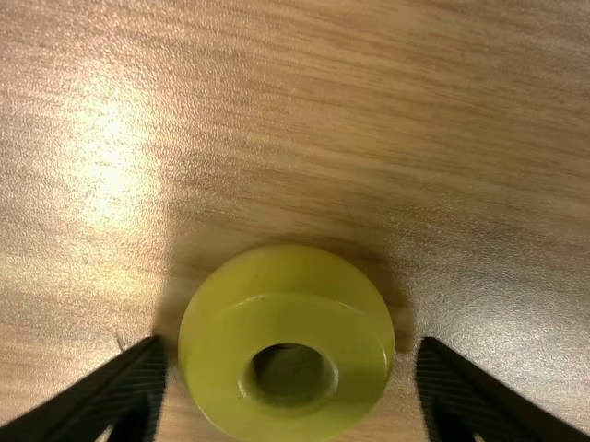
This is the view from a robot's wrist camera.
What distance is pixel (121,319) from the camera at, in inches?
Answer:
Its depth is about 3.6 in.
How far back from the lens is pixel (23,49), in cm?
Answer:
It's roughly 6.9 cm from the lens.
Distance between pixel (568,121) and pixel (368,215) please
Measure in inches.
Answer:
~1.9 in
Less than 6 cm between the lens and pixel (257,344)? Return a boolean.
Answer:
false
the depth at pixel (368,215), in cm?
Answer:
It's 8.4 cm away.
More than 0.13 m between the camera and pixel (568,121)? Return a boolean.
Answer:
false
